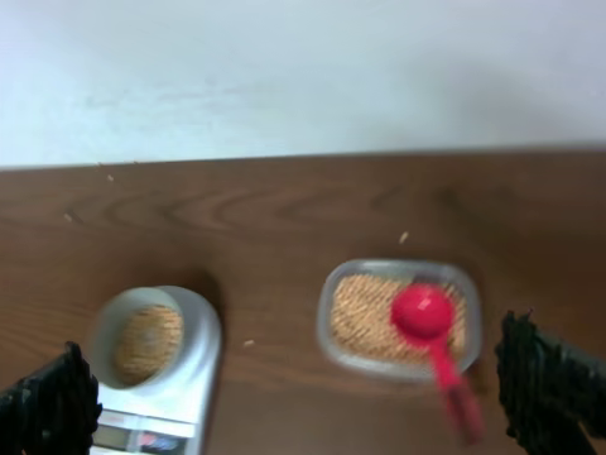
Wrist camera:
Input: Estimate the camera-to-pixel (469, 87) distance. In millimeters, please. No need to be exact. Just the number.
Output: 519
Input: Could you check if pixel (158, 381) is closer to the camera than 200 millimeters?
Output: no
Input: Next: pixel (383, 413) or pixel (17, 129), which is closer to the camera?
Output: pixel (383, 413)
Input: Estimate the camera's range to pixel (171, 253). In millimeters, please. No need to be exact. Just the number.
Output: 614
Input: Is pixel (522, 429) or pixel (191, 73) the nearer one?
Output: pixel (522, 429)
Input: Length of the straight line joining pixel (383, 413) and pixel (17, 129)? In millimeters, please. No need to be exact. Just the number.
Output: 734
